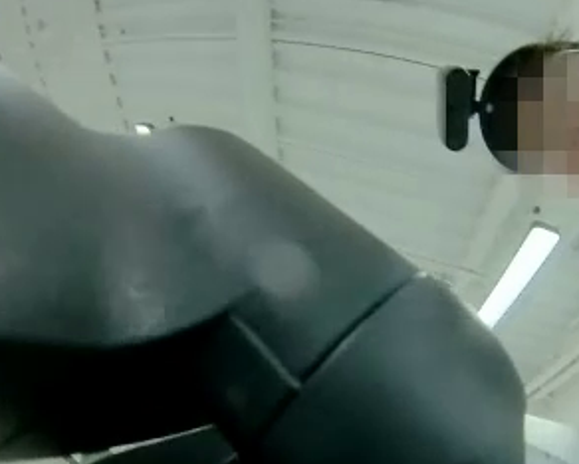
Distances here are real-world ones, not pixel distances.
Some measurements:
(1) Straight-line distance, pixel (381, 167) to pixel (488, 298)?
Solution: 1.23 m
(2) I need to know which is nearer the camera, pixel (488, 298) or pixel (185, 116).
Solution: pixel (488, 298)
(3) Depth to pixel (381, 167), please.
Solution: 1.97 m
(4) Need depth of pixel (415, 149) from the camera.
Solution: 1.76 m
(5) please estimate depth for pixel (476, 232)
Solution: 1.86 m
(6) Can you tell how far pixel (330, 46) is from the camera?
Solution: 1.64 m
